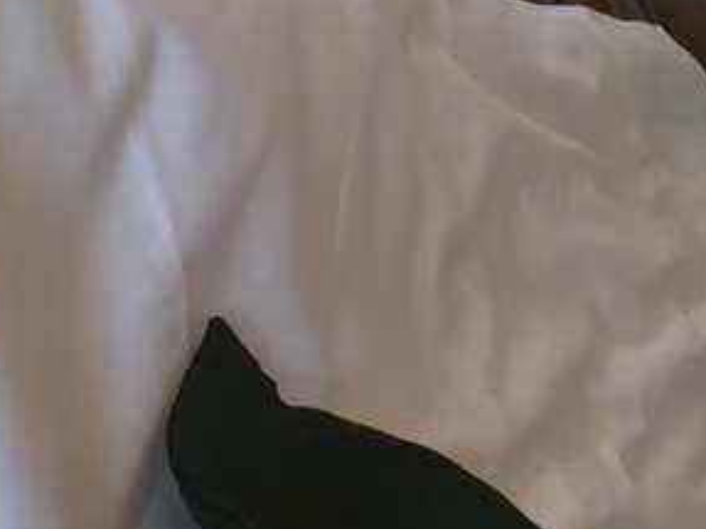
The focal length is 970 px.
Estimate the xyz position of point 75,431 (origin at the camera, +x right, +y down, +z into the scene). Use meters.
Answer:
(-0.060, 0.036, 0.203)

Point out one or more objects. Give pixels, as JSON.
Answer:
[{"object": "black fabric", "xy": [399, 520]}]

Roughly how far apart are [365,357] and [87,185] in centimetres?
13.0

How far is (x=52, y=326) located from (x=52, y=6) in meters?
0.075

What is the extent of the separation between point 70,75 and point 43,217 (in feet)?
0.117

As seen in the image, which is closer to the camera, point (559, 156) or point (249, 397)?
point (249, 397)

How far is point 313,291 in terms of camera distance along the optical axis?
1.007 feet

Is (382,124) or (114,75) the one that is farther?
(382,124)

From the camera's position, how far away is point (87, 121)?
0.227 metres

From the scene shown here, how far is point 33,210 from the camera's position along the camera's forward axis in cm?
20.7

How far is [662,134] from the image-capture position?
1.107 meters

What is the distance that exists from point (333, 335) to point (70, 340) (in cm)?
11.8

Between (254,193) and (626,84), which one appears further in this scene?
(626,84)

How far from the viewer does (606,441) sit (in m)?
0.478

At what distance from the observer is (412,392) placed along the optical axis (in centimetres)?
34.2

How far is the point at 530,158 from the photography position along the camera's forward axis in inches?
22.06

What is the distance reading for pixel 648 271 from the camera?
0.669 metres

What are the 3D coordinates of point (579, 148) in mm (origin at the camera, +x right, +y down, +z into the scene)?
(141, -72, 660)
